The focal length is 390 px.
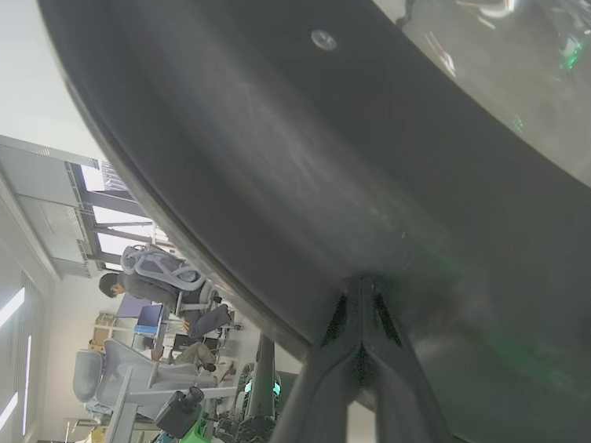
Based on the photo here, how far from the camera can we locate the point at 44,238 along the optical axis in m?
4.760

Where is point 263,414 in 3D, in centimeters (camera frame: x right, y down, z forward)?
(-3.2, 18.6, 36.4)

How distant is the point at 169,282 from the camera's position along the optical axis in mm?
3171

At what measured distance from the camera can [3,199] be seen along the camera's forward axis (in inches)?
161.38

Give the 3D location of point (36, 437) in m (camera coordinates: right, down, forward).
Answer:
(-3.163, 2.649, 4.856)

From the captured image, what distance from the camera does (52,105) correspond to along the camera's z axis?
200.1 centimetres

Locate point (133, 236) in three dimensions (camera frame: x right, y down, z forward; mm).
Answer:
(-1786, 177, 4563)

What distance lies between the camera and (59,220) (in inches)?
174.52

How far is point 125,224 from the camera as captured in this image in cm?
440.8

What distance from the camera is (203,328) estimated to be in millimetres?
3506

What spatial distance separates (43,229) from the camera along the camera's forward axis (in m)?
4.593

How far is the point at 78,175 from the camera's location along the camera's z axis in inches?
151.69

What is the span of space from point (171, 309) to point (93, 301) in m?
2.445
